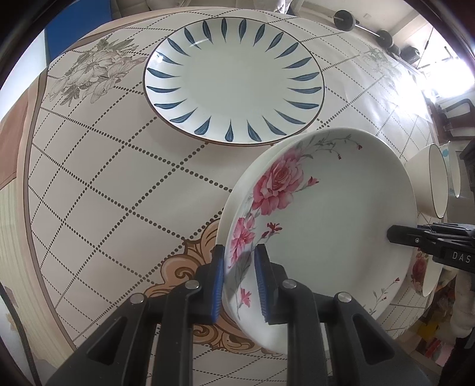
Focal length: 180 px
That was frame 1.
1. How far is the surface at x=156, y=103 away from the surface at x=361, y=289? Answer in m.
0.274
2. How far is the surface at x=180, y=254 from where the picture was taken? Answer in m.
0.152
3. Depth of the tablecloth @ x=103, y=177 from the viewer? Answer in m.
0.143
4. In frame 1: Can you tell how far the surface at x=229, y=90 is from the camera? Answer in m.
0.158
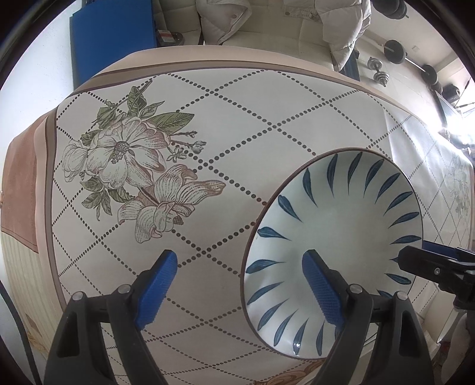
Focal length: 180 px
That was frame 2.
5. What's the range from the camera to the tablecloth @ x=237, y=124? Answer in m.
0.134
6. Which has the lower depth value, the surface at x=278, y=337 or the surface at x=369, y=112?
surface at x=278, y=337
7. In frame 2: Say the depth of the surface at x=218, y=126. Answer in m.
0.134
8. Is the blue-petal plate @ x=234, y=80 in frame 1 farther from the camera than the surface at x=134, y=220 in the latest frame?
yes
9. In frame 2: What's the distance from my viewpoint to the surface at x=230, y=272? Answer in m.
0.131
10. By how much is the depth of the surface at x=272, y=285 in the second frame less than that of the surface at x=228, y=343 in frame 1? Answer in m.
0.035
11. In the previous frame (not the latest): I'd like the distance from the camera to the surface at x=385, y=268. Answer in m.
0.144
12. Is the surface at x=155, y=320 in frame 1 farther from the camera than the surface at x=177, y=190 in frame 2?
no
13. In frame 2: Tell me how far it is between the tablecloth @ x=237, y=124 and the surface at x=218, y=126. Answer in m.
0.015
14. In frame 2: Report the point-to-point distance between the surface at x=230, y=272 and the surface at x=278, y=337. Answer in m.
0.066
